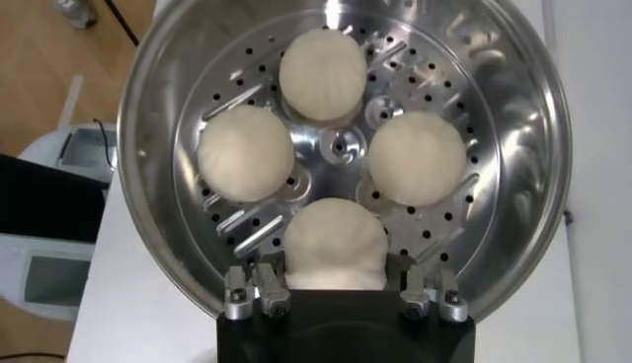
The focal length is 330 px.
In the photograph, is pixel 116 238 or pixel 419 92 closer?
pixel 419 92

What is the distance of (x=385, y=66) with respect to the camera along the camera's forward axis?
298 millimetres

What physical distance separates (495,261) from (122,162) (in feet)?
0.845

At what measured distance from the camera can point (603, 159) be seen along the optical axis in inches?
16.97

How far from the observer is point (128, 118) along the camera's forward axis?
0.213m

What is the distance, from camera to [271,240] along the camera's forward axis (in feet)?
0.867

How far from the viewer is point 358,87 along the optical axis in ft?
0.887

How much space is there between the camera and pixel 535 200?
0.213 metres

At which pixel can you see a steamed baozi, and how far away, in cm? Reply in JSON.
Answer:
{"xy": [335, 244], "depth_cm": 22.8}

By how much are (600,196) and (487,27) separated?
0.321 meters

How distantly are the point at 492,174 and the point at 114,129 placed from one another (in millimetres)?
1068

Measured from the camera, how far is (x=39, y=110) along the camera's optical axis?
1.260 meters

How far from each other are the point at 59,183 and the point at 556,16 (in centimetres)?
104.2

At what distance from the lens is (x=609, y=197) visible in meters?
0.420

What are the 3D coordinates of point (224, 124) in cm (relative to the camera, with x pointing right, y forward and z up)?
(-6.9, 23.8, 4.4)

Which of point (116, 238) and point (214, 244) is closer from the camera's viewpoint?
point (214, 244)

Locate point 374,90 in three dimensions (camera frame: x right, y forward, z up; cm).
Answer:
(4.9, 29.4, 8.5)

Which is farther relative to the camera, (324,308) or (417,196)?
(417,196)
